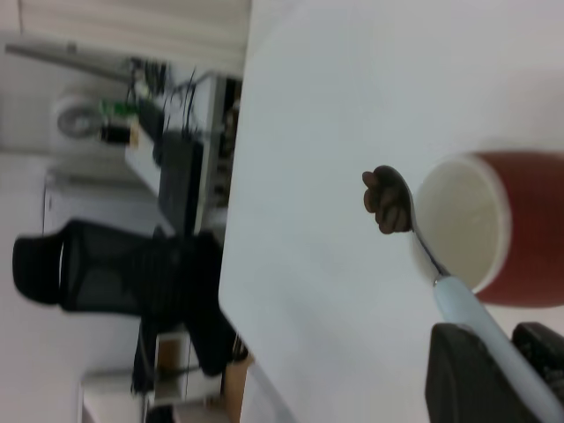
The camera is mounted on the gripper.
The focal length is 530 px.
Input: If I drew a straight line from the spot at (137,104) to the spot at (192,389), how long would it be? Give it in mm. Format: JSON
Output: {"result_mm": 2060}
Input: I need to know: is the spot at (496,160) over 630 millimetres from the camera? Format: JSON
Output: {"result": false}
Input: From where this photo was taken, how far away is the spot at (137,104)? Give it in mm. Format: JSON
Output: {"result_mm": 2153}
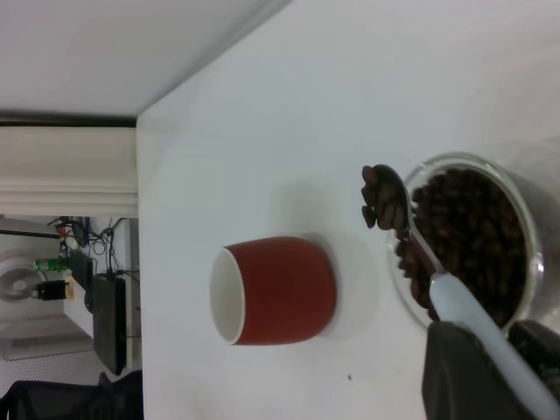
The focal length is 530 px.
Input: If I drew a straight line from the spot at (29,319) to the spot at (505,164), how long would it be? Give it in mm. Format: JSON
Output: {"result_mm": 3033}
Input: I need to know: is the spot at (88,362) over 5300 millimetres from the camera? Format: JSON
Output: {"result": false}
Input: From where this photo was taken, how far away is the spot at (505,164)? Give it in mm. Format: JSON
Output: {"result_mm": 300}
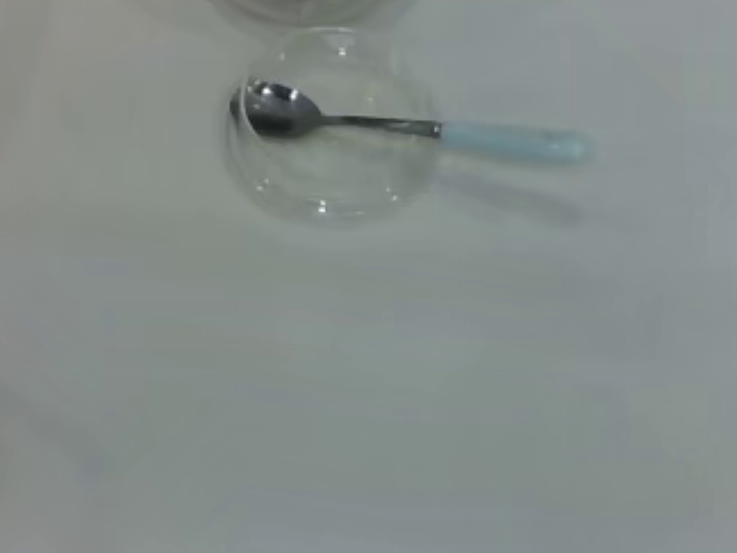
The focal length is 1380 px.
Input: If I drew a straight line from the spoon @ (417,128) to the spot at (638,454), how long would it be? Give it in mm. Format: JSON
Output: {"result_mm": 162}
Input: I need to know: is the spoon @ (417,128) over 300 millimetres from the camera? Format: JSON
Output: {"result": true}
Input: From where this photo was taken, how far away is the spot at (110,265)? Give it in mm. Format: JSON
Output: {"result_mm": 532}
